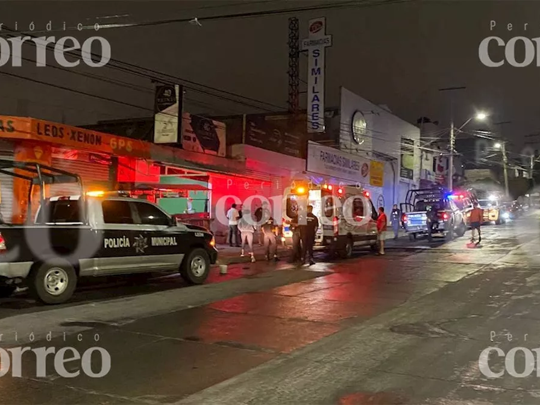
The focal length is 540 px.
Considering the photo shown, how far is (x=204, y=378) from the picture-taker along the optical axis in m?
5.60

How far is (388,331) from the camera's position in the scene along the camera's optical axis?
755 centimetres

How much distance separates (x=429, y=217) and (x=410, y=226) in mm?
1233

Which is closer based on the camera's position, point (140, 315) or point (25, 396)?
point (25, 396)

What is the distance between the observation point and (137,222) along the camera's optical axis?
11275 millimetres

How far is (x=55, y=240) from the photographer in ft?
31.9

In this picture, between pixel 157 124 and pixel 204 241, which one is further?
pixel 157 124

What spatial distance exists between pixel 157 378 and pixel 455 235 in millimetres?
21180

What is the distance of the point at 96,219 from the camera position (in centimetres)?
1042

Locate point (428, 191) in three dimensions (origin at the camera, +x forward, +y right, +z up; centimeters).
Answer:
(2469, 733, 52)

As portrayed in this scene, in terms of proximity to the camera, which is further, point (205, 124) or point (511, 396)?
point (205, 124)

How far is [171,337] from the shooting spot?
7.36m

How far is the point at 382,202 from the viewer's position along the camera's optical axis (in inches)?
1385

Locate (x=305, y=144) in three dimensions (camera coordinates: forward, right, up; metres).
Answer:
(27.49, 1.81, 2.94)

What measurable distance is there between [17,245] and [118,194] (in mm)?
2624

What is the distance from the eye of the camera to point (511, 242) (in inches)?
838

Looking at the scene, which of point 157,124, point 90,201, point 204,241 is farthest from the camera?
point 157,124

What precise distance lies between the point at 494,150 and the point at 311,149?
149 ft

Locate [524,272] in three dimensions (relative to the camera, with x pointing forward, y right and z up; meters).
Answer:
(13.45, 6.46, -1.77)

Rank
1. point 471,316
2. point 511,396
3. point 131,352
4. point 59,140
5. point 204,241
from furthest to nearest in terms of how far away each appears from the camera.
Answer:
point 59,140
point 204,241
point 471,316
point 131,352
point 511,396

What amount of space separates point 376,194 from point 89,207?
27269mm

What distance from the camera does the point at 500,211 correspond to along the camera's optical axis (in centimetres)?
3304

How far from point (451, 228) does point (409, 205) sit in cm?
255
